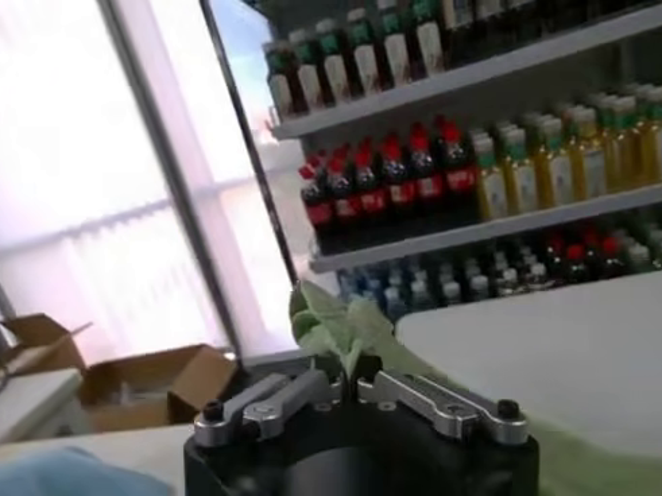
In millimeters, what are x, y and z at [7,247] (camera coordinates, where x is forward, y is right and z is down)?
(2196, -1646, -3)

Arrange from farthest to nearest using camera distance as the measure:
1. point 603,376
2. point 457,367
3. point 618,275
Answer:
point 618,275 > point 457,367 > point 603,376

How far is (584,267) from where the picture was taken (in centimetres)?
108.0

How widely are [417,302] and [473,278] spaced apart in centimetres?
16.3

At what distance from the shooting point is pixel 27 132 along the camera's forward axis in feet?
6.460

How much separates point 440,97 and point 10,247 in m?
2.180

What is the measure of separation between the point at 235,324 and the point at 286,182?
0.841 meters

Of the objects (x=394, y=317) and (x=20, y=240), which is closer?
(x=394, y=317)

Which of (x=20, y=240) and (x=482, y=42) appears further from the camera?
(x=20, y=240)

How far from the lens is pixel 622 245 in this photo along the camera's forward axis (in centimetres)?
109.8

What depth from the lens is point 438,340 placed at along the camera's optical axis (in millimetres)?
545

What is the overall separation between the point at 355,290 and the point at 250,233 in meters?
0.751

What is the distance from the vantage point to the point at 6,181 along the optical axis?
2073 millimetres

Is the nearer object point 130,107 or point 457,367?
point 457,367

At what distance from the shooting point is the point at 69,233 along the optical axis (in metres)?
2.122

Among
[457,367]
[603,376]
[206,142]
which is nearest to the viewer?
[603,376]

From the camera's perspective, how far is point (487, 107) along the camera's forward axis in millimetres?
1321

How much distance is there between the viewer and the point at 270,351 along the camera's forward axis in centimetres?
215.4

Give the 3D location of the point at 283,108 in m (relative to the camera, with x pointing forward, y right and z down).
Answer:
(1.120, -0.119, -0.350)

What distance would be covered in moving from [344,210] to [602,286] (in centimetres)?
67.9

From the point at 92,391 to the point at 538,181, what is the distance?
220.4 centimetres

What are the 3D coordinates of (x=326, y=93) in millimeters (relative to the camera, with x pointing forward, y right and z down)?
(1105, -11, -380)

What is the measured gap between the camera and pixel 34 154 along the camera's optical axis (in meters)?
2.002
